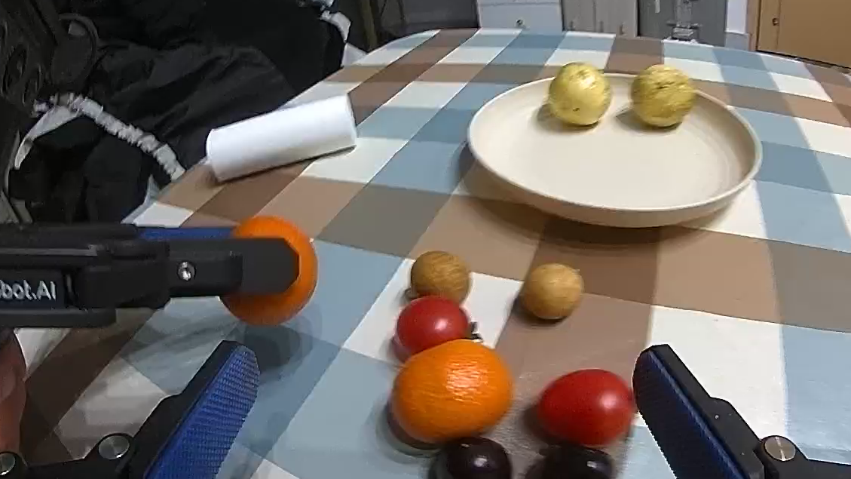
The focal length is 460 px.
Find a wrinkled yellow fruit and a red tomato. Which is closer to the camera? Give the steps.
Wrinkled yellow fruit: at (663, 93), depth ≈ 31.4 cm
Red tomato: at (429, 321), depth ≈ 18.5 cm
Depths: 18.5 < 31.4
Answer: red tomato
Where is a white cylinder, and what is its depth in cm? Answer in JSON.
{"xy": [319, 127], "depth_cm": 35.8}
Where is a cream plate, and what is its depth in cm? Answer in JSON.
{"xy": [621, 172], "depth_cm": 29.6}
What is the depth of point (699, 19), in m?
1.47
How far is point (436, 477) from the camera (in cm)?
14.1
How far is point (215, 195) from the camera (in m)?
0.35
